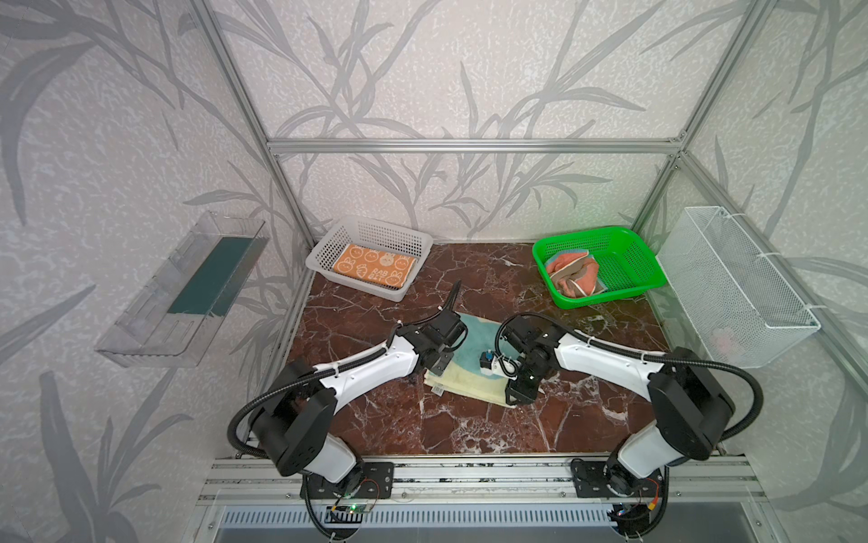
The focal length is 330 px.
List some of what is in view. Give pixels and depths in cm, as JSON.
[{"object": "white wire mesh basket", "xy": [710, 257], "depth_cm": 71.7}, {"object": "pink object in wire basket", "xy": [721, 338], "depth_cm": 75.5}, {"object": "green plastic basket", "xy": [628, 266], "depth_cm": 115.9}]
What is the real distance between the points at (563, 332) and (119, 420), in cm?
79.5
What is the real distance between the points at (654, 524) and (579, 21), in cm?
111.1
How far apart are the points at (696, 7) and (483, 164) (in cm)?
59.9
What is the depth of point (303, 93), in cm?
87.3
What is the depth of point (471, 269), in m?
1.17
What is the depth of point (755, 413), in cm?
45.3
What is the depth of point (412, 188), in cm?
111.1
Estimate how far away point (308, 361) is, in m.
0.94
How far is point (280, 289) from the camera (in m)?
1.08
